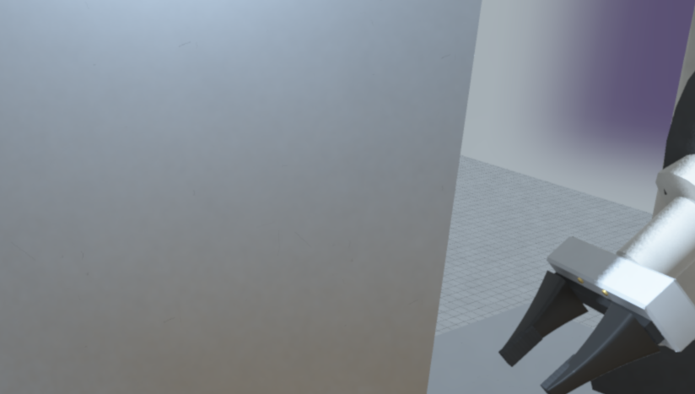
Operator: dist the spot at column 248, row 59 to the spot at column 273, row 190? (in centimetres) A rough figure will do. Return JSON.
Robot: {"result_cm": 7}
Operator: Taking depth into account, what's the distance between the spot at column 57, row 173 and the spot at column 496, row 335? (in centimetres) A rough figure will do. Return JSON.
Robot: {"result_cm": 97}
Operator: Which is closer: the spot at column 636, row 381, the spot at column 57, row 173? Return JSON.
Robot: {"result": "spot at column 57, row 173"}
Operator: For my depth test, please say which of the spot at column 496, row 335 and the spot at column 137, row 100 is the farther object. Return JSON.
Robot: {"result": "spot at column 496, row 335"}
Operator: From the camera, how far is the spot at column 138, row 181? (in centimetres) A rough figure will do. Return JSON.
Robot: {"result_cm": 48}
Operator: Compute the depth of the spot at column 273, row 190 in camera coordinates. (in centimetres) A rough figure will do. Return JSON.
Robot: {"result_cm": 51}
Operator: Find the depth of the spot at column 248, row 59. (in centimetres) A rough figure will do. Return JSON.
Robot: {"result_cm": 49}
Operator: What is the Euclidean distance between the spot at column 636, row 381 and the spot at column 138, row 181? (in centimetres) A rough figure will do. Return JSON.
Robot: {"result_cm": 61}
